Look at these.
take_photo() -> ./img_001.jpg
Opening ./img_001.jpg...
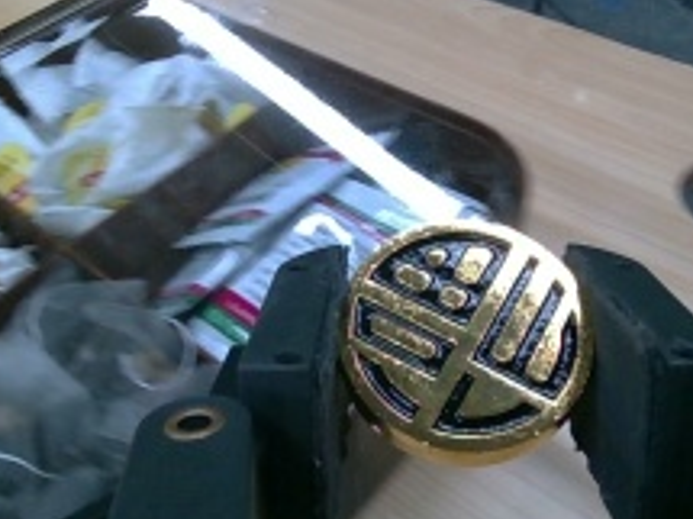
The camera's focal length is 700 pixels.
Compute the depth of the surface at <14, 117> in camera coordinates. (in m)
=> about 0.320 m
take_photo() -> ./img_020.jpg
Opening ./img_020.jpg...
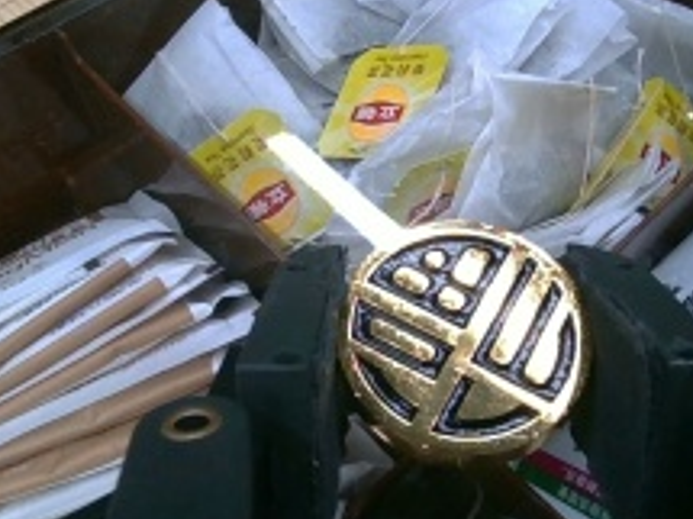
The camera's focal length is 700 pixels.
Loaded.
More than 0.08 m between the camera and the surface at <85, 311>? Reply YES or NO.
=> YES
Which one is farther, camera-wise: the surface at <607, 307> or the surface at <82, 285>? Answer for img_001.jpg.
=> the surface at <82, 285>
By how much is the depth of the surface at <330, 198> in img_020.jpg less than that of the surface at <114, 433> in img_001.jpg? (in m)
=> 0.041 m
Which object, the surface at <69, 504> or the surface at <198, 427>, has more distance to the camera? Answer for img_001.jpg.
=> the surface at <69, 504>
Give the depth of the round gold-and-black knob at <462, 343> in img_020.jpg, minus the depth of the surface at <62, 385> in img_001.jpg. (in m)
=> -0.126 m
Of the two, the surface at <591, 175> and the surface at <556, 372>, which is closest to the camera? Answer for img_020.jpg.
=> the surface at <556, 372>
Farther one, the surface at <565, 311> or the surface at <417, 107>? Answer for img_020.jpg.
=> the surface at <417, 107>
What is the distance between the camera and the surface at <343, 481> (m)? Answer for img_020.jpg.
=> about 0.107 m
